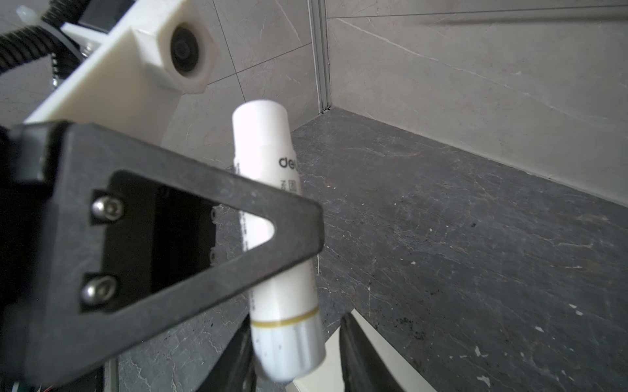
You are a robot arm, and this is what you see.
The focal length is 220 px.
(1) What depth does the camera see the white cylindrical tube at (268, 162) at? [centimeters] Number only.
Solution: 8.1
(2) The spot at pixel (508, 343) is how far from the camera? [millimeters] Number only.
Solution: 247
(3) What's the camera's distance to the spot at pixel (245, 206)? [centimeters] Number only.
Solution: 6.9
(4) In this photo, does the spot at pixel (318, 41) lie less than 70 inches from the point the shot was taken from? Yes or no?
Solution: Yes
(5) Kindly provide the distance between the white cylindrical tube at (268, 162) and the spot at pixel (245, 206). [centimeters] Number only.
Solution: 1.9
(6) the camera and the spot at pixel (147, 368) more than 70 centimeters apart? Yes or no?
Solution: No
